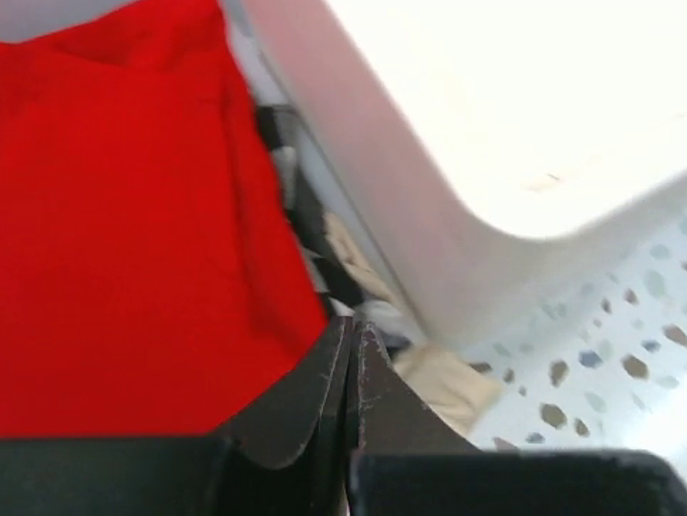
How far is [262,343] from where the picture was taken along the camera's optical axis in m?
0.262

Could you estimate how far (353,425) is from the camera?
0.259 ft

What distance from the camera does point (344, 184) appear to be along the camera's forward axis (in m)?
0.319

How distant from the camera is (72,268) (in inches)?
12.61

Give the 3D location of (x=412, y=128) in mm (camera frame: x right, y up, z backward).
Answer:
(19, 35, -149)

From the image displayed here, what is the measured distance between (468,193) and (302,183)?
0.194 metres

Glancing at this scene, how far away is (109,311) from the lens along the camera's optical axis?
0.302 m

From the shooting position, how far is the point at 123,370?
28.2cm

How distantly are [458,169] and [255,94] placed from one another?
0.240 metres

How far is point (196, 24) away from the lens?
1.214 feet

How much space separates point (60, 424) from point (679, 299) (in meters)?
0.411

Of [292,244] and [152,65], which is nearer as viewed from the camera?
[292,244]

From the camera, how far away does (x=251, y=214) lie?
1.014 ft

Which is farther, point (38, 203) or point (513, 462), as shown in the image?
point (38, 203)

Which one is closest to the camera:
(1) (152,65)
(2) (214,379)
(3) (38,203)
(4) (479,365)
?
(2) (214,379)

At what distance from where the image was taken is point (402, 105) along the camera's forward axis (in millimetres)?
150

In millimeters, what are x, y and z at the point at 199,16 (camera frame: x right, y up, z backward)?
(-96, 161, -369)

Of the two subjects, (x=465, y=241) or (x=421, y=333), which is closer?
(x=465, y=241)

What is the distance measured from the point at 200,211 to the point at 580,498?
0.305m

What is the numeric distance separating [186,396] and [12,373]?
10.5cm

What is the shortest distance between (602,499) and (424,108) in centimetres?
13.1

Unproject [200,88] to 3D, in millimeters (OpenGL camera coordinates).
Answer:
(-91, 108, -355)

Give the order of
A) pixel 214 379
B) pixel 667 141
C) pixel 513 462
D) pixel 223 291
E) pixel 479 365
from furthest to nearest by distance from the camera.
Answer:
pixel 479 365 > pixel 223 291 > pixel 214 379 > pixel 667 141 > pixel 513 462
